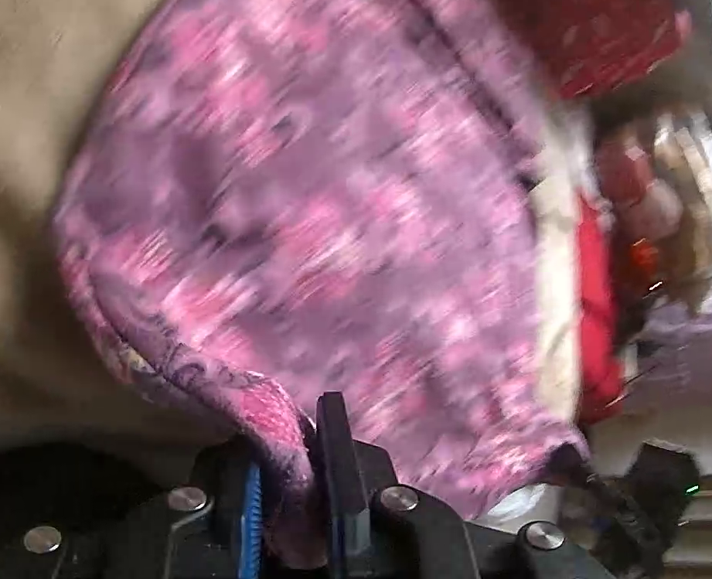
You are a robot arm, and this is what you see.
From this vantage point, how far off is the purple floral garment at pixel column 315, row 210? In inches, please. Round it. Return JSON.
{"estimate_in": 8}
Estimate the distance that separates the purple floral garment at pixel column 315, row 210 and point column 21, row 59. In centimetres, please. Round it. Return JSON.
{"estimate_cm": 14}
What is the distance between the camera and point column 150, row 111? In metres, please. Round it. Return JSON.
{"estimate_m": 0.15}
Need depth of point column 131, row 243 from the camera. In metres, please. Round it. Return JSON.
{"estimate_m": 0.15}
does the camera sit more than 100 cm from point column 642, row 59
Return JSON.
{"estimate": false}
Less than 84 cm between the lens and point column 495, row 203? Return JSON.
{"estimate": true}
